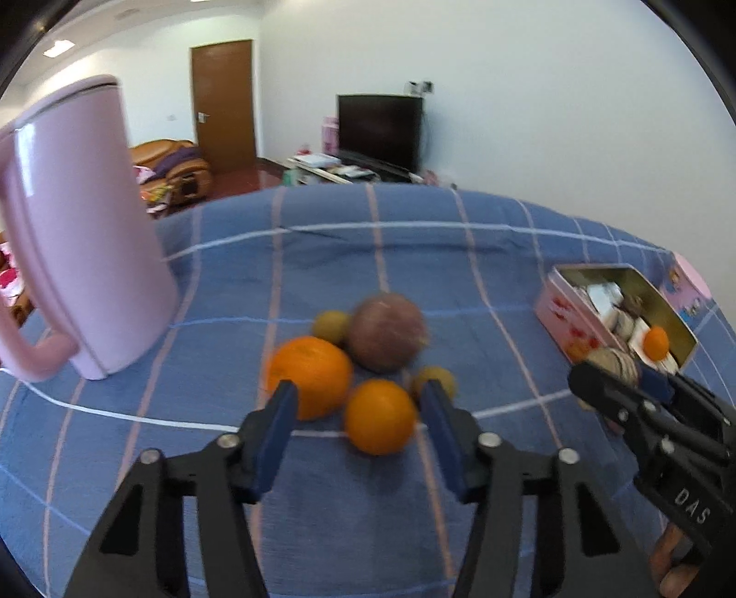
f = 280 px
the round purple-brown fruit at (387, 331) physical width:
1.8 in.
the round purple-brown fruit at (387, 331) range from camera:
6.1 in.
